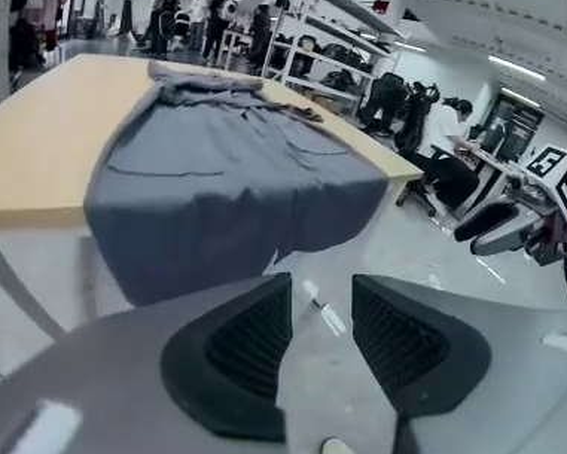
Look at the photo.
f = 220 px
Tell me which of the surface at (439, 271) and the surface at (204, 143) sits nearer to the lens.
the surface at (204, 143)
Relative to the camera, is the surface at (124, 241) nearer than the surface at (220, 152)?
yes
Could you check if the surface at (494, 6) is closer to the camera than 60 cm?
no
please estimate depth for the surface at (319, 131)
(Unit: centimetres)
54.3 cm
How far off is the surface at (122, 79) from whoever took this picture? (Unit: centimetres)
49.2 cm
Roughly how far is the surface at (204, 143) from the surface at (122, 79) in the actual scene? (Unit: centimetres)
45.7 cm
